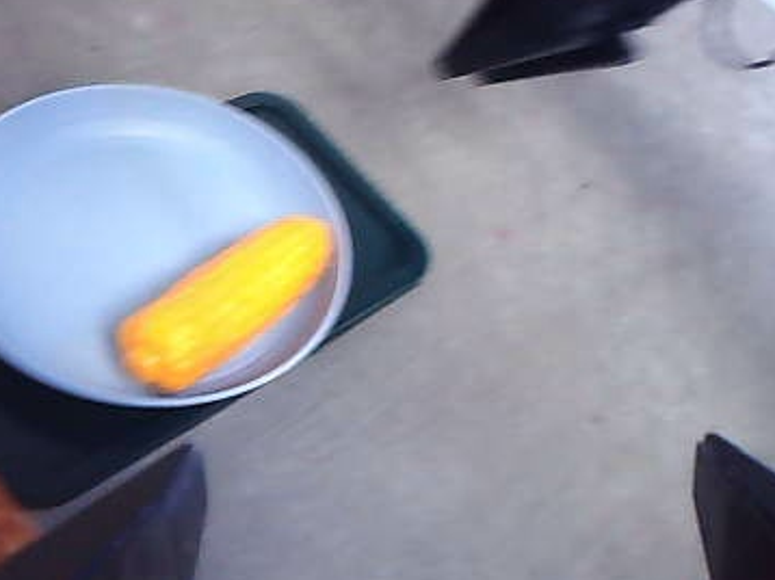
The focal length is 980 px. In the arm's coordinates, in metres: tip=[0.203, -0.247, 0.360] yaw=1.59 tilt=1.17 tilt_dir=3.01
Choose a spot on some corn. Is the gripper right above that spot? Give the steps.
Corn: at (226, 301)
Going straight down, the gripper lands: below the picture
Error right in the picture ≈ -0.026 m
Error up in the picture ≈ 0.265 m
Picture right, in the arm's axes = (cos(yaw), sin(yaw)) = (cos(1.59), sin(1.59)) = (-0.019, 1.000)
Picture up, in the arm's axes = (-sin(yaw), cos(yaw)) = (-1.000, -0.019)
Move = error right × picture right + error up × picture up = -0.026 × (-0.019, 1.000) + 0.265 × (-1.000, -0.019) = (-0.265, -0.031) m
New position = tip + move = (0.203, -0.247) + (-0.265, -0.031) = (-0.062, -0.278) m
Distance to move = √((-0.265)² + (-0.031)²) = 0.267 m
Lined up (within 0.02 m)? 0.267 ≥ 0.02, so no
